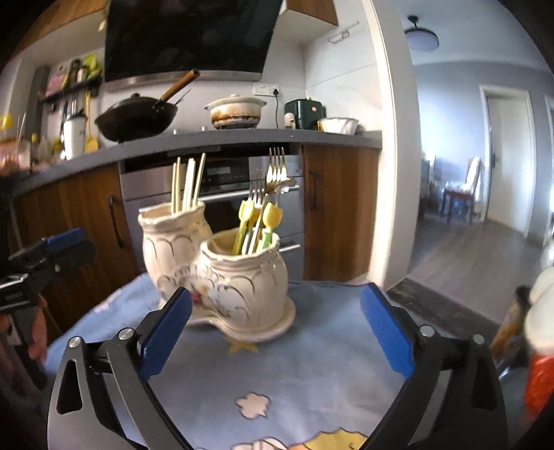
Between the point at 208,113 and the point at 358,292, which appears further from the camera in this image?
the point at 208,113

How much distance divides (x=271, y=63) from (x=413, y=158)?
1025 millimetres

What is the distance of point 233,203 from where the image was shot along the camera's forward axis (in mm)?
646

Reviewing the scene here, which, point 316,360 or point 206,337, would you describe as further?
point 206,337

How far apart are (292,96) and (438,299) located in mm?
1525

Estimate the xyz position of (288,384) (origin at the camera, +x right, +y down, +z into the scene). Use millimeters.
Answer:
(11, 151, 168)

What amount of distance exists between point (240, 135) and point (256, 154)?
0.537 feet

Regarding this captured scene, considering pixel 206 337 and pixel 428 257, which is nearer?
pixel 206 337

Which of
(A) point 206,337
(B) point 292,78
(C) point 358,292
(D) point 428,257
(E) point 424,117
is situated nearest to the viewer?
(A) point 206,337

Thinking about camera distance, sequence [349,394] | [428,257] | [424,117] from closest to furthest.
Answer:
[349,394], [428,257], [424,117]

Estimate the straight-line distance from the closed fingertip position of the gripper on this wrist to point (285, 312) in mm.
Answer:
132

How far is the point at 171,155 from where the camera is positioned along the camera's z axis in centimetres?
61.3

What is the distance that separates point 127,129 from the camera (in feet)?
1.875

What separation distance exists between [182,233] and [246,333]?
127 mm

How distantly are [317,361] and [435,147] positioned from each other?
3.554m

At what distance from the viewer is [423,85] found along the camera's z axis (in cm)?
216.7

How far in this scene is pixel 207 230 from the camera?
9.23 inches

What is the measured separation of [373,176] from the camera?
0.917m

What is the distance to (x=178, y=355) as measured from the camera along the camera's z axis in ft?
0.645

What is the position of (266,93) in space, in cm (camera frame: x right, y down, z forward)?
(-6.8, -82.6, 111.1)

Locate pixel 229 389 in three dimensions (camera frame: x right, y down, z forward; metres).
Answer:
(-0.046, 0.157, 0.161)

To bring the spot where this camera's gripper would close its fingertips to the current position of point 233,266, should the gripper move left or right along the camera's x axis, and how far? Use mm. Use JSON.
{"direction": "left", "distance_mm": 40}

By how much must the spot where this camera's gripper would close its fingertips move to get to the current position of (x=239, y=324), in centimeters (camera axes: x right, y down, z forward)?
(-4.1, 6.4, 7.7)

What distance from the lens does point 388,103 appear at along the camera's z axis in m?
0.740

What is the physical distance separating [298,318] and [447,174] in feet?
11.349

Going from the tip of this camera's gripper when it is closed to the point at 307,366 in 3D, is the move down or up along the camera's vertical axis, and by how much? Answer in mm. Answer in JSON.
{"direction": "down", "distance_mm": 107}

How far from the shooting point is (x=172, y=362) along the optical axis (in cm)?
18.5
